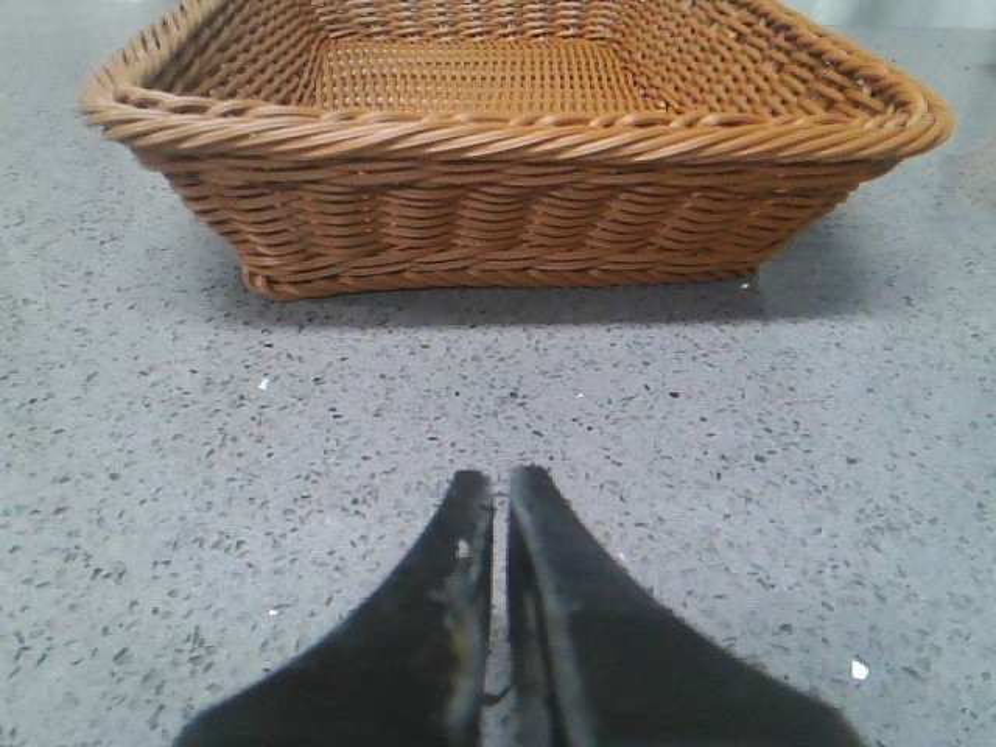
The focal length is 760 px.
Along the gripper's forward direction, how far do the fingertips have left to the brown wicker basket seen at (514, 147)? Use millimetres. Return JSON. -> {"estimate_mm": 99}
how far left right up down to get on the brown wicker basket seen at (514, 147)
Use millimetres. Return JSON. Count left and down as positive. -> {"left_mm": -6, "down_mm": -50}
